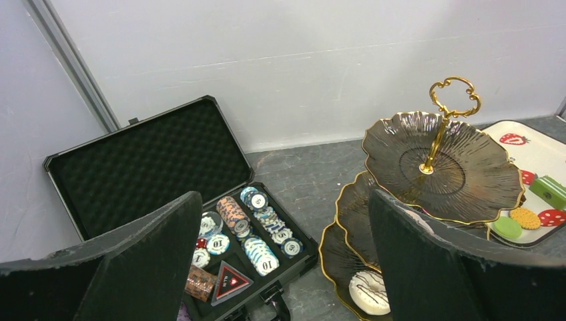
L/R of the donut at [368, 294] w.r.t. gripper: right
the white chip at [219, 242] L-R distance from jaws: 11.6 cm left
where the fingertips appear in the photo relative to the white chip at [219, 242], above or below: above
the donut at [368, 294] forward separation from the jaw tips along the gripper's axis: 3.5 cm
